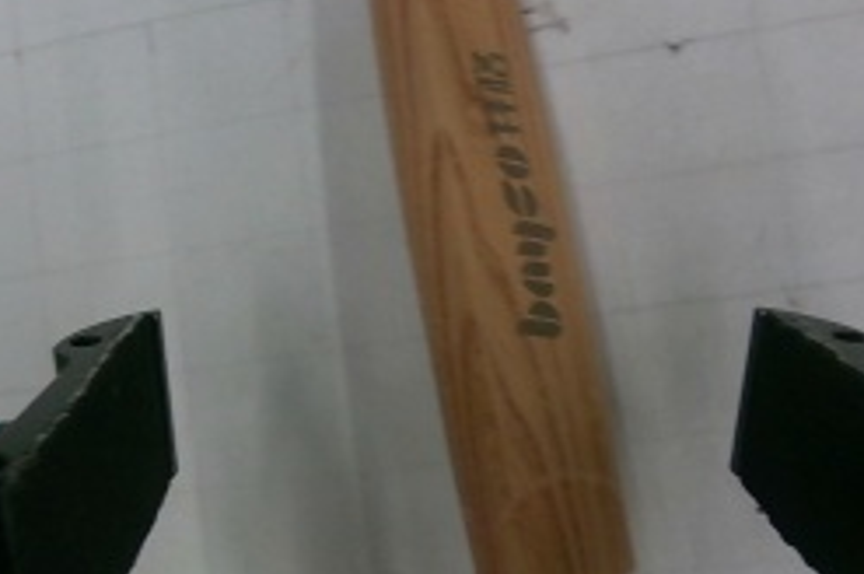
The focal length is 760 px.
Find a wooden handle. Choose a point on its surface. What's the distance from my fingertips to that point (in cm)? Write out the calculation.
Where the fingertips would meet: pixel (435, 368), depth ≈ 11.2 cm
Wooden handle: pixel (505, 299), depth ≈ 9.5 cm
Forward = object depth - fingertip depth = 9.5 - 11.2 = -1.7 cm
Right of the fingertips ≈ 0.7 cm
Down from the fingertips ≈ -1.0 cm
Straight-line distance = √(forward² + right² + down²) = √((-1.7)² + 0.7² + (-1.0)²) = 2.1 cm
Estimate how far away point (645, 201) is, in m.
0.114
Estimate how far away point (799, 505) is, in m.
0.082
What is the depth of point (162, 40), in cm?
12.6
